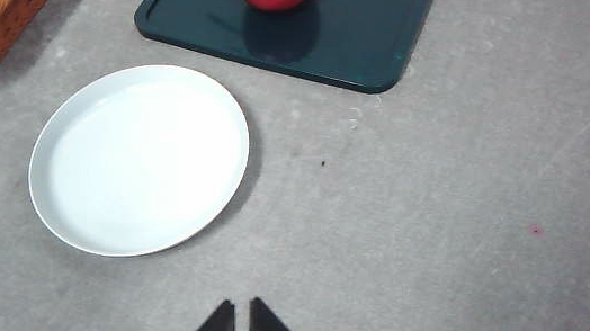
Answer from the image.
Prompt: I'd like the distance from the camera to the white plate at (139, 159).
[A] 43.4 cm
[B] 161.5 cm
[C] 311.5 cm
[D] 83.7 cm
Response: [A] 43.4 cm

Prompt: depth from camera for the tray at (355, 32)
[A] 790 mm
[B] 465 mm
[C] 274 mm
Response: [B] 465 mm

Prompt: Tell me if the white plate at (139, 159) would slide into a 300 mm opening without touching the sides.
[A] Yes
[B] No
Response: [A] Yes

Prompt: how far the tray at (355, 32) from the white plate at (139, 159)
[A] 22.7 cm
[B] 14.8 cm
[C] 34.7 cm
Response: [A] 22.7 cm

